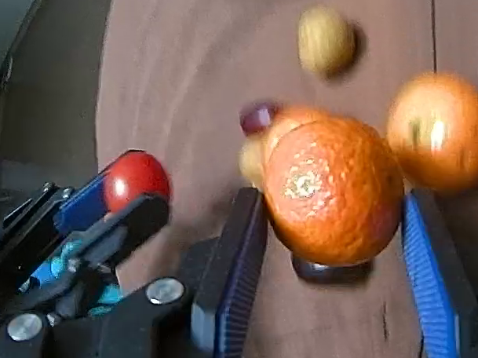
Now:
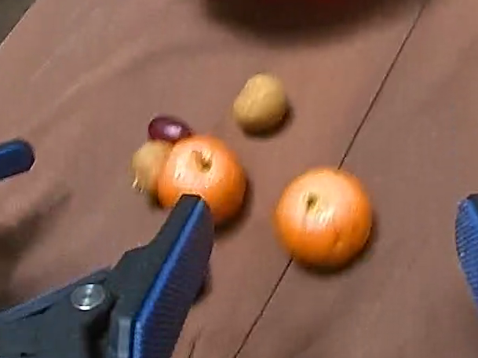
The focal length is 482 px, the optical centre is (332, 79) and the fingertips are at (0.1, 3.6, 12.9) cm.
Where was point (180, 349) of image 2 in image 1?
[370, 325]
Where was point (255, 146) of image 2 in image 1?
[345, 86]
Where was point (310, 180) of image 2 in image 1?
[405, 106]
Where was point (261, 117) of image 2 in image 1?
[332, 56]
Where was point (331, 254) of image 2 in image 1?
[464, 170]
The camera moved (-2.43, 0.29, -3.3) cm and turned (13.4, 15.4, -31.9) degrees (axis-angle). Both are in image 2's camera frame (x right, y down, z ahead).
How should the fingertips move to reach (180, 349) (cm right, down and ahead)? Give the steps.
Same point in image 1: (370, 325)
Lens distortion: too large to triangulate
Depth by eye ≈ 16.8 cm
Right of the camera ≈ -6.3 cm
Down from the camera ≈ 11.1 cm
From the fingertips = (right, down, depth) − fingertips = (-6.3, 11.1, 16.8) − (0.1, 3.6, 12.9) = (-6.4, 7.5, 3.9) cm
Between the fingers? no
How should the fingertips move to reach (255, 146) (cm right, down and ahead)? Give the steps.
Same point in image 1: (345, 86)
Lens distortion: small
With the camera's turn undone = (345, 86) rotated by (-13.4, -15.4, 31.9) degrees = (179, 167)
Shift in x = 179 − 255 = -76 px
Pixels from centre = 179 − 332 = -153 px
Depth = (focal length × move right − pixels from centre × move ahead) / shift = (482 × (-2.43) − (-153) × (-3.3)) / (-76) = (-1171.26 − 504.9) / (-76) = -1676.16 / (-76) = 22.1 cm
Right of the camera = (x − centre x) × depth / focal length = (255 − 332) × 22.1 / 482 = -3.5 cm
Down from the camera = (y − centre y) × depth / focal length = (146 − 79) × 22.1 / 482 = 3.1 cm
From the fingertips = (right, down, depth) − fingertips = (-3.5, 3.1, 22.1) − (0.1, 3.6, 12.9) = (-3.6, -0.5, 9.2) cm
Between the fingers? no
